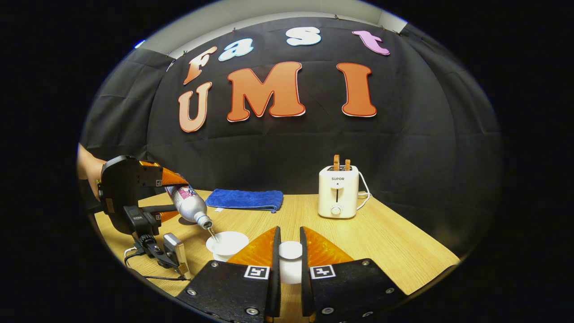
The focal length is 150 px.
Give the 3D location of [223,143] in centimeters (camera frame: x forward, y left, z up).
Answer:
(64.7, 32.0, 12.1)

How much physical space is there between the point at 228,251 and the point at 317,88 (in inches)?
25.91

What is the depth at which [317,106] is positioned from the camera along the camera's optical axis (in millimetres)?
533

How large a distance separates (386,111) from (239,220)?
0.746 m

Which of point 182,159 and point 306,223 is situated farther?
point 182,159

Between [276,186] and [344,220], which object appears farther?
[276,186]

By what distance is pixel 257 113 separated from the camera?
58.3 cm

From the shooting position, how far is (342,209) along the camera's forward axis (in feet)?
1.230

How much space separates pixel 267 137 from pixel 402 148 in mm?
613

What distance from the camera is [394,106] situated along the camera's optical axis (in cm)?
44.1

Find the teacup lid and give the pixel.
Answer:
[290, 260]

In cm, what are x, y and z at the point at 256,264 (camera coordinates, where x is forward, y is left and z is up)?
(7.2, 2.1, -7.5)

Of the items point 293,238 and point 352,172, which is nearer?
point 293,238

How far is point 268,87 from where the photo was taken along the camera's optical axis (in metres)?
0.545

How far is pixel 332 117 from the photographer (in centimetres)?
53.3

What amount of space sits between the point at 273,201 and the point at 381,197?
50.2 cm

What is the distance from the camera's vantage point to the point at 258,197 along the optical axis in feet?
1.920

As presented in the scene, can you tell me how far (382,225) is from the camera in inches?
11.90
